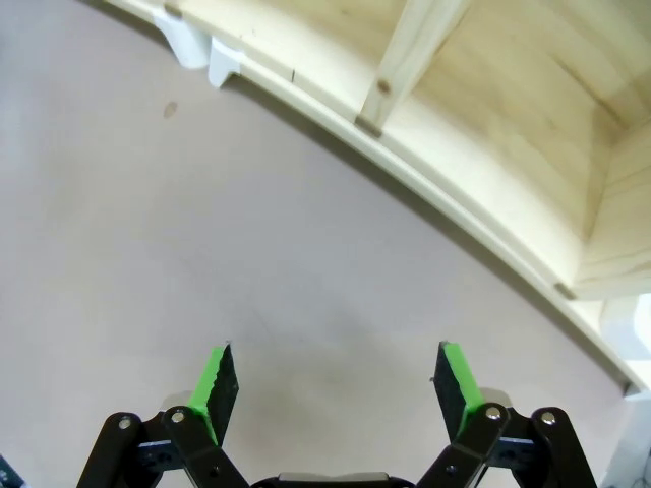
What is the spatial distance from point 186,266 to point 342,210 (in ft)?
0.415

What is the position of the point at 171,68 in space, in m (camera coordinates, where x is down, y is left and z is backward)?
(-0.168, 0.142, -0.288)

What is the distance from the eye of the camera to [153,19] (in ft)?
0.824

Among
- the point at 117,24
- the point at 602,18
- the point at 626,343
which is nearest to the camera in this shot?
the point at 602,18

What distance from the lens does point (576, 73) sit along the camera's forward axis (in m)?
0.250

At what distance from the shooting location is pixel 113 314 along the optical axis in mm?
246

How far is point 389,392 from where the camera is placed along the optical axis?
0.871 ft

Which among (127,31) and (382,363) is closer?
(382,363)

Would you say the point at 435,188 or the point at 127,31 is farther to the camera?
the point at 127,31

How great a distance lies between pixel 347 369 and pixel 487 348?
0.122 metres

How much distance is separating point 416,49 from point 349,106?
78 millimetres

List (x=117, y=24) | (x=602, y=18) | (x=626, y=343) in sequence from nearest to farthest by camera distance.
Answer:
(x=602, y=18)
(x=626, y=343)
(x=117, y=24)

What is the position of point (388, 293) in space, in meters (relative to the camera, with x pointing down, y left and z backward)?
(0.032, -0.047, -0.279)

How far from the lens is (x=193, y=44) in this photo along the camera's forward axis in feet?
0.865

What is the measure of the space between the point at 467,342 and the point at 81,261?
319 millimetres

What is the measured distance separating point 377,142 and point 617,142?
0.241 meters

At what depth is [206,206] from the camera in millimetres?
272

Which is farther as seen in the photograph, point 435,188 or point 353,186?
point 353,186

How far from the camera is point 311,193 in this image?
0.934 feet

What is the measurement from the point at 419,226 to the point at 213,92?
0.210 m

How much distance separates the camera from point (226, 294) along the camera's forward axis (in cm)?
26.2

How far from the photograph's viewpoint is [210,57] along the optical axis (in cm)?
28.3

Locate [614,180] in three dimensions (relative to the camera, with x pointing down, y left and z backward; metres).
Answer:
(-0.061, -0.244, -0.239)
